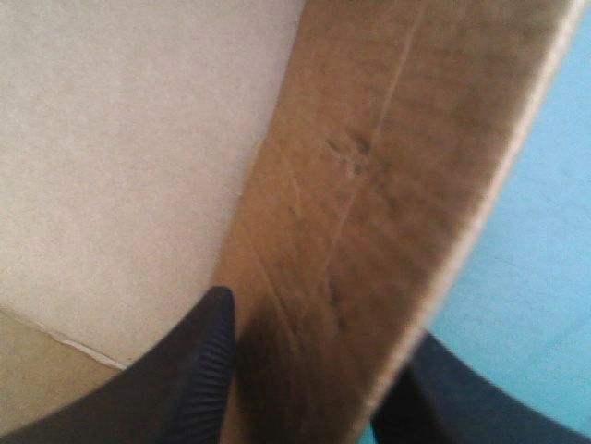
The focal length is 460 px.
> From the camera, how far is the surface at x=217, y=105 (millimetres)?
173 millimetres
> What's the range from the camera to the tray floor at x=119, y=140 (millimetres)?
181 millimetres
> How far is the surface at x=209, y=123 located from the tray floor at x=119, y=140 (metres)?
0.037 metres
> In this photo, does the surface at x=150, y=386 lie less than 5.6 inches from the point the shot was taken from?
yes
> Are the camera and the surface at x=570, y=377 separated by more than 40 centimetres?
no
